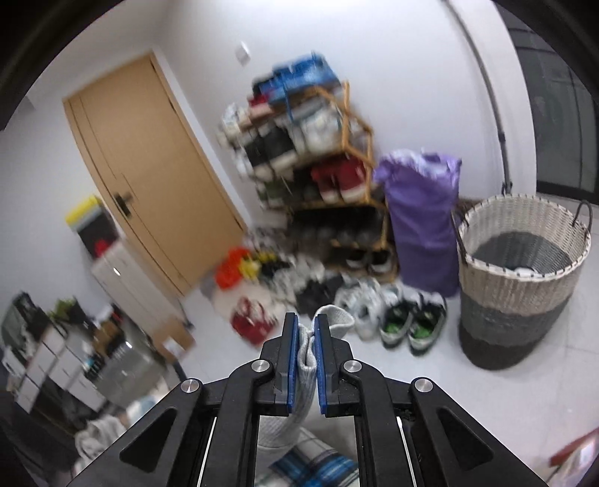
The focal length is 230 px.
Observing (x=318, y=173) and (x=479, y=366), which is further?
(x=318, y=173)

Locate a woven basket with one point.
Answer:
[519, 276]

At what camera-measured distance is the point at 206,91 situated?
1.184m

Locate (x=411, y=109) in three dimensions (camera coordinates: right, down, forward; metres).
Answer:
(0.367, -0.518, 0.617)

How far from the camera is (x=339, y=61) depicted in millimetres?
622

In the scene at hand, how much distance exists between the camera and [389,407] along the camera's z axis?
0.178 feet

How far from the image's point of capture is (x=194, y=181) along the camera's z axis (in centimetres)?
166.0

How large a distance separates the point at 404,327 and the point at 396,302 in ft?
0.311

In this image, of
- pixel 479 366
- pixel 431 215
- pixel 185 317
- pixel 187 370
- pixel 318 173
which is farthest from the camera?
pixel 185 317

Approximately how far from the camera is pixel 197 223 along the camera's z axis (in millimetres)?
1746

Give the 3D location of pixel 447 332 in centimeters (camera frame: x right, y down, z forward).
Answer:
(43.5, 22.5, 58.4)

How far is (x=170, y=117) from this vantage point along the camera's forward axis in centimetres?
136.6

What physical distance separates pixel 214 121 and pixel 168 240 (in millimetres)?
977

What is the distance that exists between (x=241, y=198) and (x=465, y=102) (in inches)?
69.67

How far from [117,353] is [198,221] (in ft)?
3.990

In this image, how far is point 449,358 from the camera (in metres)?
0.517

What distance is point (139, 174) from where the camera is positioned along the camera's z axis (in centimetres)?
132.5

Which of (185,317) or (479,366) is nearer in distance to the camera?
(479,366)
